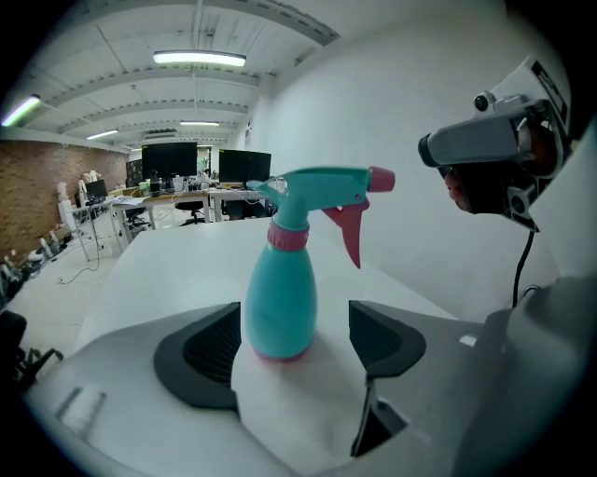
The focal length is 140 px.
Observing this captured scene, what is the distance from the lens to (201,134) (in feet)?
12.683

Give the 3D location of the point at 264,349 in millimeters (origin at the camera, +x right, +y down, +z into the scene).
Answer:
(-34, 117, 117)

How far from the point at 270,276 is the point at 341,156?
4.267ft

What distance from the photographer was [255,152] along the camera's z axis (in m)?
1.440

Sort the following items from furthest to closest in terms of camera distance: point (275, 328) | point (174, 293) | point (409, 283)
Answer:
point (409, 283) > point (174, 293) > point (275, 328)

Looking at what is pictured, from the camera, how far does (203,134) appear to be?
154.27 inches

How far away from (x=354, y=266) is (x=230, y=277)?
282 mm

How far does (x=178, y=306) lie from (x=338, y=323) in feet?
0.829

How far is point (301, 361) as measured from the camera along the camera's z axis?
0.132 metres

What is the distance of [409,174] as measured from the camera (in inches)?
28.08

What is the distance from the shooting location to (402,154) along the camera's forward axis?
718mm

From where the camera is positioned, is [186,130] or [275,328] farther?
[186,130]

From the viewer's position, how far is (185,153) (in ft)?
3.613

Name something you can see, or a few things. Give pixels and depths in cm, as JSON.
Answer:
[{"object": "spray bottle", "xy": [279, 299], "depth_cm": 10.2}]

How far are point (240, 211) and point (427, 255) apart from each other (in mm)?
1913

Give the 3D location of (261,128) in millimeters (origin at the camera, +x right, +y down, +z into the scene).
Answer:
(-645, -1926, 2131)

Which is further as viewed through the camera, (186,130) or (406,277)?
(186,130)

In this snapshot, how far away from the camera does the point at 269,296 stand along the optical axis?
102 mm
